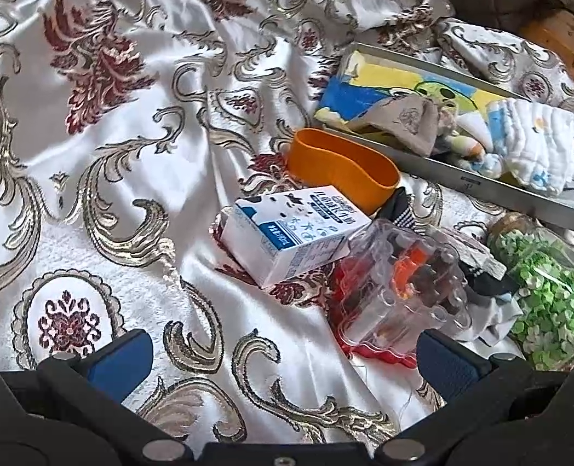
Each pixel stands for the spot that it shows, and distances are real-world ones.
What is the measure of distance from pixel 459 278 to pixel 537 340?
115 mm

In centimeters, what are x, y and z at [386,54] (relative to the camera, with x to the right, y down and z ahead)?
(15.6, -27.8, 58.5)

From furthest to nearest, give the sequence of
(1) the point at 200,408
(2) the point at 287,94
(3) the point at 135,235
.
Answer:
(2) the point at 287,94
(3) the point at 135,235
(1) the point at 200,408

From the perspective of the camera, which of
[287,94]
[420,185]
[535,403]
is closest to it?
[535,403]

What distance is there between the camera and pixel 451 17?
2.535 ft

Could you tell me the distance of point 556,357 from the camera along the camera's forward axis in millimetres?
291

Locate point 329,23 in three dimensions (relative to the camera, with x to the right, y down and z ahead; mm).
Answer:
(72, -349, 619)

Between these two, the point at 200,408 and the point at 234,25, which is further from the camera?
the point at 234,25

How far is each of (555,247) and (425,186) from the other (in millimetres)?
155

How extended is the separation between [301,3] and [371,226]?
1.543 feet

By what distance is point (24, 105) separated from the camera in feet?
0.785

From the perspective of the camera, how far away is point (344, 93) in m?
0.514

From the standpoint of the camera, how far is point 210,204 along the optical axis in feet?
0.971

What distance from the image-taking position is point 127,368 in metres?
0.115

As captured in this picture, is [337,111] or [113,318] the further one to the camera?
[337,111]

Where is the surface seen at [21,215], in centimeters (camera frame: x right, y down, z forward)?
(-17.2, -1.1, 22.6)

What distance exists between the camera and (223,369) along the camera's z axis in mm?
211

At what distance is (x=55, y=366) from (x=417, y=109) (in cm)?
45.8

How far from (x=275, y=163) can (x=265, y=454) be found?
1.064ft

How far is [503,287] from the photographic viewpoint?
29.9 centimetres

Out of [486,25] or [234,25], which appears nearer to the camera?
[234,25]

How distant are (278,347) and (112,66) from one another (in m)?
0.327

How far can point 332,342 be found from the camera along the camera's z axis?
9.46 inches
